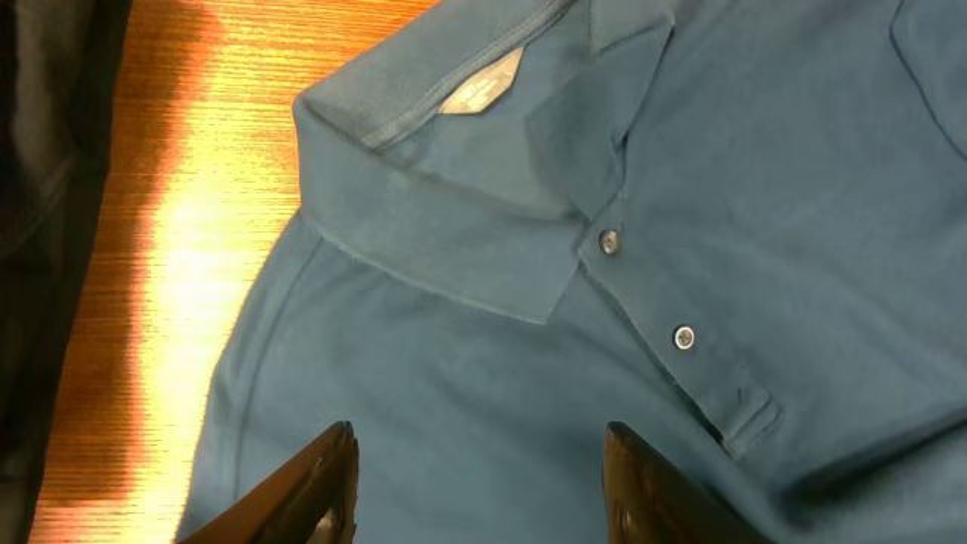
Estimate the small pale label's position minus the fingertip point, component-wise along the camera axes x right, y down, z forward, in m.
(-0.001, -0.121, 0.139)
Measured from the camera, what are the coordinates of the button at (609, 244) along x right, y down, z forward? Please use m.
(0.062, -0.014, 0.241)
